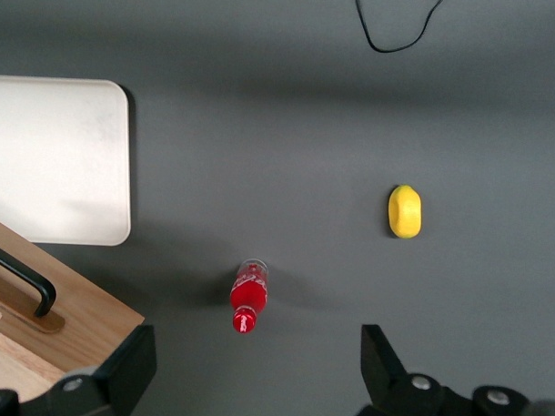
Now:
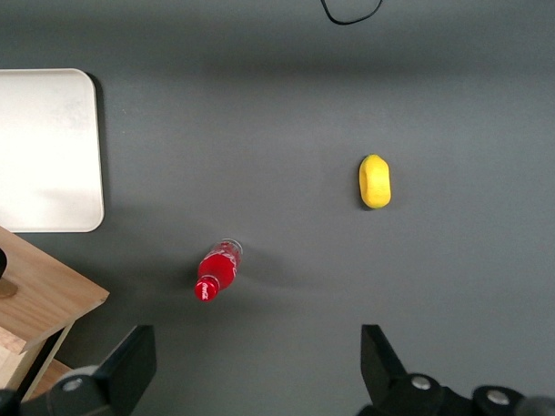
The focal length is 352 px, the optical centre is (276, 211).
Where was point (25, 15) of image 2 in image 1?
[59, 22]
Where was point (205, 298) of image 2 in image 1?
[243, 330]
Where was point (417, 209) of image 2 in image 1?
[442, 239]
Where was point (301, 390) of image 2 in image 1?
[317, 408]
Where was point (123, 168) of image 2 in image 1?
[152, 184]
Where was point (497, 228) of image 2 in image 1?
[519, 261]
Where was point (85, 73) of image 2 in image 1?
[118, 86]
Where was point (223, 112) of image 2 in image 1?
[257, 133]
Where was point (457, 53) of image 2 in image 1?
[494, 87]
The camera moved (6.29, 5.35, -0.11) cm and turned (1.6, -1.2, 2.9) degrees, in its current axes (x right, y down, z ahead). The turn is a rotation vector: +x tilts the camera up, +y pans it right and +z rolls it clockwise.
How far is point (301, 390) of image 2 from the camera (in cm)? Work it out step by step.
In image 1: (317, 408)
Lens distortion: small
Corrected for the turn = (317, 408) rotated by (-1.6, 1.2, -2.9) degrees = (336, 419)
Parallax in x = 336 - 301 = 35 px
Pixels from centre = 336 - 276 = 60 px
Depth = (focal length × move right - pixels from centre × move ahead) / parallax = (352 × 6.29 - 60 × (-0.11)) / 35 = (2214.08 - (-6.6)) / 35 = 2220.68 / 35 = 63.4 cm
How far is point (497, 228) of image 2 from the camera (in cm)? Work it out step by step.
In image 1: (519, 261)
Lens distortion: small
Corrected for the turn = (519, 261) rotated by (-1.6, 1.2, -2.9) degrees = (534, 259)
Parallax in x = 534 - 497 = 37 px
Pixels from centre = 534 - 276 = 258 px
Depth = (focal length × move right - pixels from centre × move ahead) / parallax = (352 × 6.29 - 258 × (-0.11)) / 37 = (2214.08 - (-28.38)) / 37 = 2242.46 / 37 = 60.6 cm
